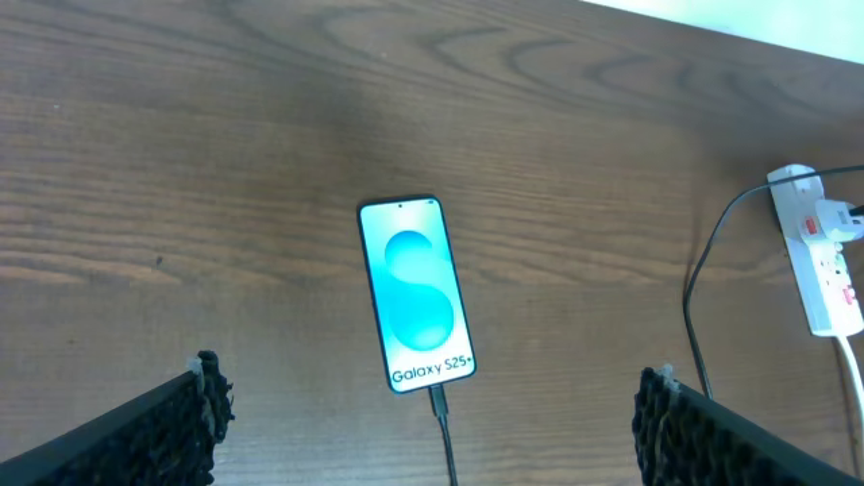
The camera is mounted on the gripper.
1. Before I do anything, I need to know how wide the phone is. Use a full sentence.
A gripper closing on the phone needs an opening of about 0.075 metres.
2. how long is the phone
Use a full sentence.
Measured along its longest side, the phone is about 0.158 metres.
